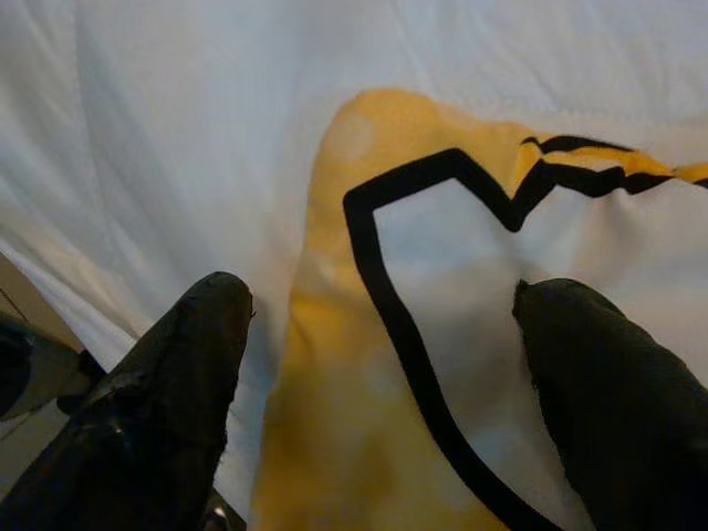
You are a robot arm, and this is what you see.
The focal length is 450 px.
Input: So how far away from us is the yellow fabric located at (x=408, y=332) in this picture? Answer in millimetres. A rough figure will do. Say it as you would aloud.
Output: one hundred six millimetres
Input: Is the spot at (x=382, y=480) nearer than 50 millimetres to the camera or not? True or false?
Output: false
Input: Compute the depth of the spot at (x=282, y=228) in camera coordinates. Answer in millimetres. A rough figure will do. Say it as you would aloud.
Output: one hundred seventeen millimetres
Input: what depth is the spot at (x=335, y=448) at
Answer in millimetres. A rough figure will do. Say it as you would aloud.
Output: one hundred one millimetres
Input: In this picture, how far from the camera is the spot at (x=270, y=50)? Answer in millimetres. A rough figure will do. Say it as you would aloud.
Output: one hundred twenty-four millimetres
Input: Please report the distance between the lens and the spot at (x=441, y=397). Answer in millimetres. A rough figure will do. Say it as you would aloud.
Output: one hundred two millimetres
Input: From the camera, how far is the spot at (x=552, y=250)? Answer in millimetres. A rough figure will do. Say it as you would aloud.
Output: one hundred seven millimetres
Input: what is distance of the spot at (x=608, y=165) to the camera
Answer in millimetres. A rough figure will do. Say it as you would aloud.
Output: one hundred eleven millimetres
